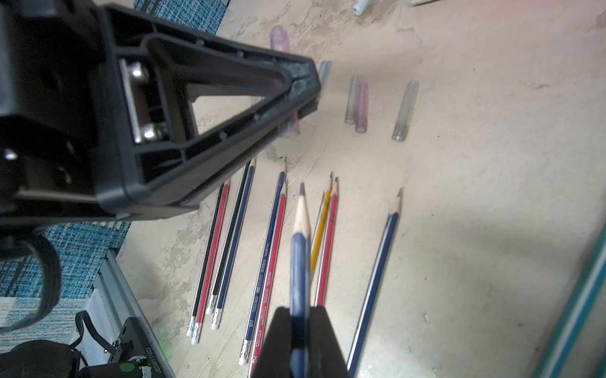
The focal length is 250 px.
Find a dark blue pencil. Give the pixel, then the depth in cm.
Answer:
(301, 239), 10.1 cm

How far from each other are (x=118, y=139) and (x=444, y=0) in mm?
269

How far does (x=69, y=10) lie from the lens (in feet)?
0.242

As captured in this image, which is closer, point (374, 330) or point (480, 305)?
point (480, 305)

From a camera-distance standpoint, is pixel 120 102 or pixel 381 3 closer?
pixel 120 102

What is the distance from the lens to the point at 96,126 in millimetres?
82

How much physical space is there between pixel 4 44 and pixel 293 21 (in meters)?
0.359

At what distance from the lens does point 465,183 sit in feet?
0.548

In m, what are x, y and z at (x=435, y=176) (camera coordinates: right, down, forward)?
(0.093, -0.009, 0.180)

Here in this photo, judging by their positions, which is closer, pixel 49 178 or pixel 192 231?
pixel 49 178

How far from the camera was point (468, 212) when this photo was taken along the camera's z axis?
16.2 cm

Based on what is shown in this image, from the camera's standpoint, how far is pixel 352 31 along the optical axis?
276 millimetres

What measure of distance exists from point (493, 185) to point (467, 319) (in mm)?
76

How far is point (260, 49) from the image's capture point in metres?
0.109

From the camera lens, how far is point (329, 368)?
6.7 cm

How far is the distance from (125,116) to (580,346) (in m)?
0.211

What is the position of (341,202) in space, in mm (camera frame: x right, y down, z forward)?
(33, 10, 220)

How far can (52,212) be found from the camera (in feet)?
0.241
